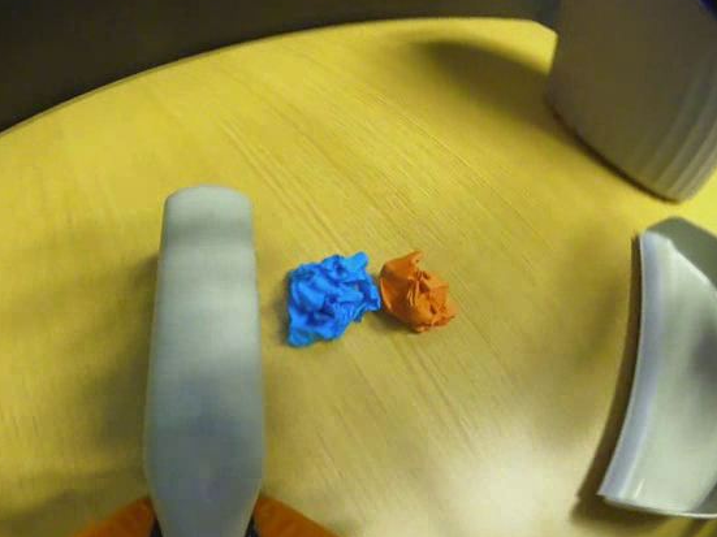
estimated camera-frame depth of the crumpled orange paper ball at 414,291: 195 millimeters
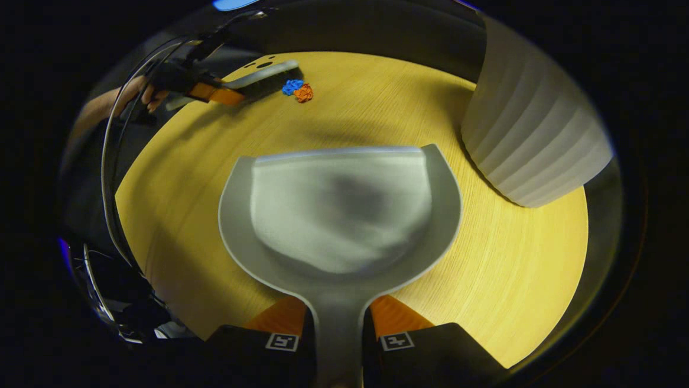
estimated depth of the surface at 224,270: 157 millimeters
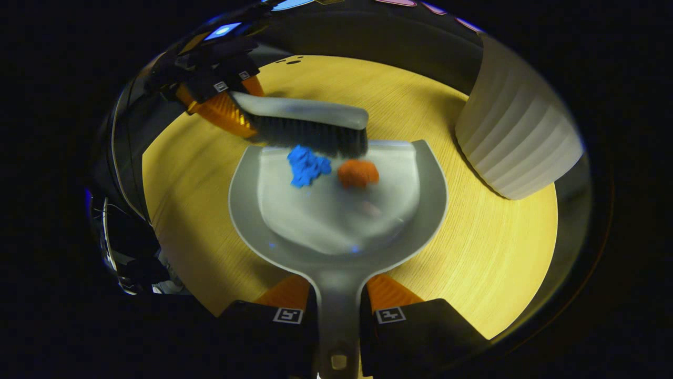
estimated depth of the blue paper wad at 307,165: 169 millimeters
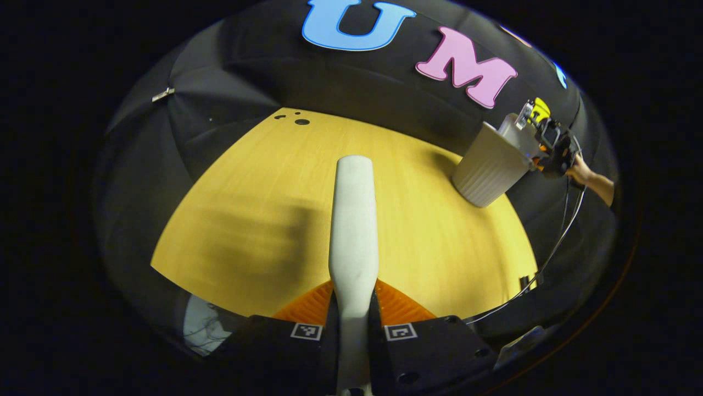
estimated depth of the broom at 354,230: 120 millimeters
